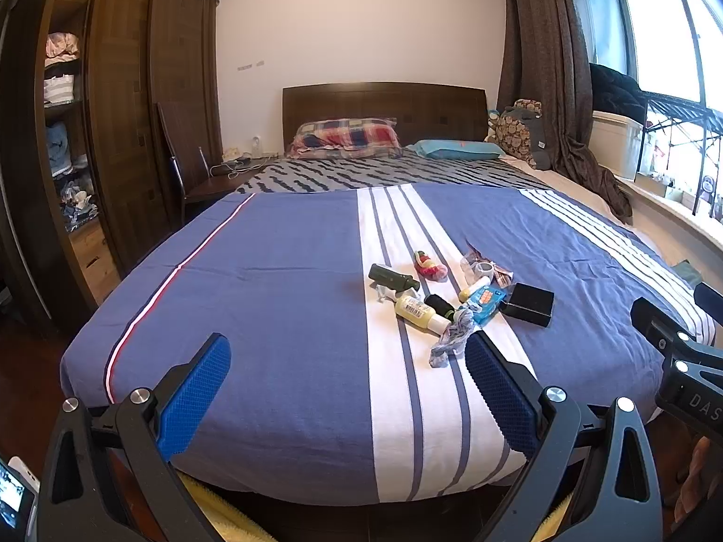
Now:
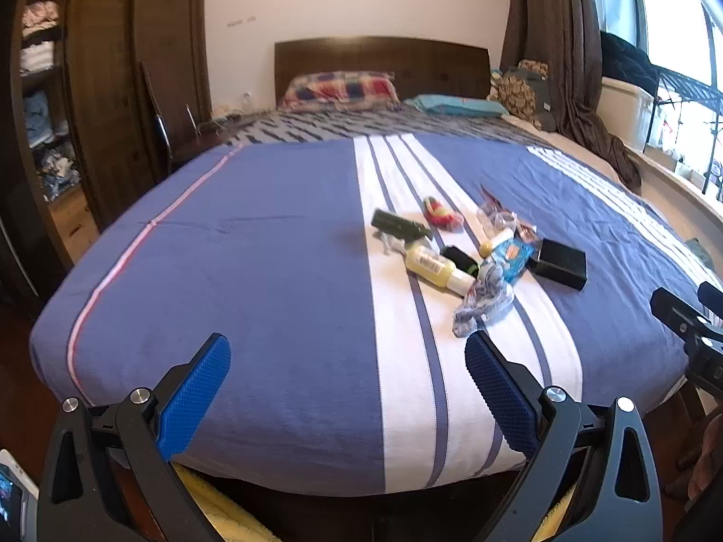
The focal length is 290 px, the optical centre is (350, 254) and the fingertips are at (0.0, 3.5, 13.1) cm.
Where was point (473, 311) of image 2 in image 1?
[445, 347]
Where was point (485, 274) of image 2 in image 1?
[458, 317]
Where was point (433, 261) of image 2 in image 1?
[416, 307]
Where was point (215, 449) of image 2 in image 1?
[239, 453]
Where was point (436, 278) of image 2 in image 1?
[418, 321]
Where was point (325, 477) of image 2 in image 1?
[327, 476]
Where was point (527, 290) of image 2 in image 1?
[496, 328]
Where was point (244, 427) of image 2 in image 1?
[265, 433]
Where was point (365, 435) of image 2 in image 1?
[358, 439]
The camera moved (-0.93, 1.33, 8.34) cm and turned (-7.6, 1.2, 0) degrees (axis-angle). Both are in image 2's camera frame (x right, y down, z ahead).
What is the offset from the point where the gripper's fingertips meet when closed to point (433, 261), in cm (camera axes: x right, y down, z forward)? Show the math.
Match in image 1: (416, 307)
Lens distortion: small
Without the rotation = (416, 307) rotated by (7.6, -1.2, 0) degrees = (409, 268)
Disparity in x = 409 - 433 = -24 px
Pixels from centre = 409 - 350 = 59 px
Depth = (focal length * move right - pixels from centre * move ahead) / disparity = (290 * (-0.93) - 59 * 8.34) / (-24) = (-269.7 - 492.06) / (-24) = -761.76 / (-24) = 31.7 cm
Right of the camera ≈ 9.4 cm
Down from the camera ≈ 0.8 cm
From the fingertips = (right, down, depth) - fingertips = (9.4, 0.8, 31.7) - (0.0, 3.5, 13.1) = (9.4, -2.7, 18.6) cm
Would the fingertips close on that exact spot? no
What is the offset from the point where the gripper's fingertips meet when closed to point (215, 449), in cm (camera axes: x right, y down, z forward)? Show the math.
Match in image 1: (239, 453)
Lens distortion: too large to triangulate
Estimated depth ≈ 19.9 cm
Right of the camera ≈ -12.4 cm
Down from the camera ≈ 17.9 cm
From the fingertips = (right, down, depth) - fingertips = (-12.4, 17.9, 19.9) - (0.0, 3.5, 13.1) = (-12.4, 14.4, 6.8) cm
Would the fingertips close on that exact spot? no
